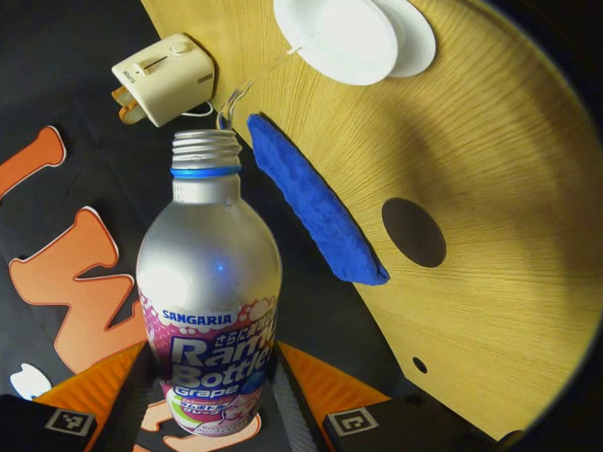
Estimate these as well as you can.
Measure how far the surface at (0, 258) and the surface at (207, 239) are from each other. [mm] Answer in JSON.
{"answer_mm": 775}

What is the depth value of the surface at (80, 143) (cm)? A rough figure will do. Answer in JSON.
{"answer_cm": 43}

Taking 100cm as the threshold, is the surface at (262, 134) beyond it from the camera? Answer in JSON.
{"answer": false}

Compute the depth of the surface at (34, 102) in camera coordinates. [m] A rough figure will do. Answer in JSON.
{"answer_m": 0.32}

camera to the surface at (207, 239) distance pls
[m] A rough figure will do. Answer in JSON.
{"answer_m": 0.08}

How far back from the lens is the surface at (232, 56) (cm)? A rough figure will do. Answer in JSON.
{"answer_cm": 33}

